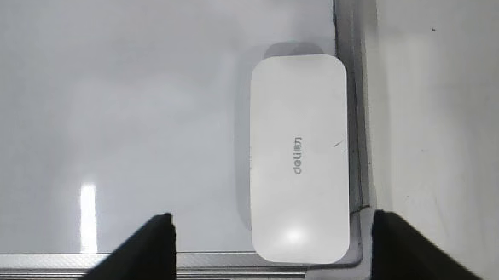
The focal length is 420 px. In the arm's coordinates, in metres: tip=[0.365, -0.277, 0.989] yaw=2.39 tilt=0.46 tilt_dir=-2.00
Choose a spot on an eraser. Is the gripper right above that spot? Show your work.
Eraser: pixel (298, 182)
Going straight down, the gripper lands at: (302, 194)
Gap right in the picture ~ -0.003 m
Gap up in the picture ~ 0.007 m
Picture right, in the arm's axes = (cos(yaw), sin(yaw)) = (cos(2.39), sin(2.39)) = (-0.731, 0.683)
Picture up, in the arm's axes = (-sin(yaw), cos(yaw)) = (-0.683, -0.731)
Move = gap right * picture right + gap up * picture up = -0.003 * (-0.731, 0.683) + 0.007 * (-0.683, -0.731) = (-0.003, -0.007) m
Goal = tip + move = (0.365, -0.277) + (-0.003, -0.007) = (0.362, -0.284) m
Length of the move = sqrt((-0.003)**2 + (-0.007)**2) = 0.008 m
Lined up (within 0.02 m)? 0.008 < 0.02, so yes
